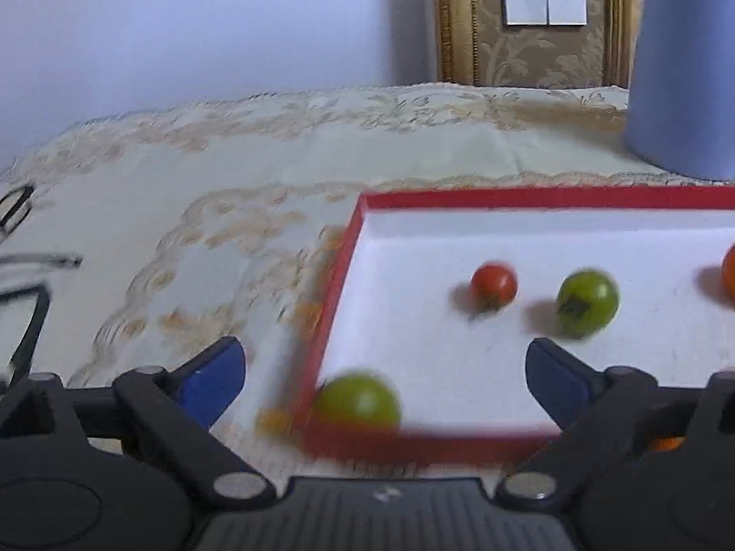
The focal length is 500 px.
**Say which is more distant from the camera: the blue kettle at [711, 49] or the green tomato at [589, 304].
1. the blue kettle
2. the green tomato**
1

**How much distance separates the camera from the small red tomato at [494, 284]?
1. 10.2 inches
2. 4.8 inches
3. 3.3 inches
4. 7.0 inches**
1

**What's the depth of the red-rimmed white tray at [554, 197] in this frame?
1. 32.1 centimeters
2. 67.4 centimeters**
1

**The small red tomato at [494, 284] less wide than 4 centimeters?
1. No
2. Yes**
2

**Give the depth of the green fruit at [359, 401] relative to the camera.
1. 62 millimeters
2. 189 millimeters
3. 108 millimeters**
2

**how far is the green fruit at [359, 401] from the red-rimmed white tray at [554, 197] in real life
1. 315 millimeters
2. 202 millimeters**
2

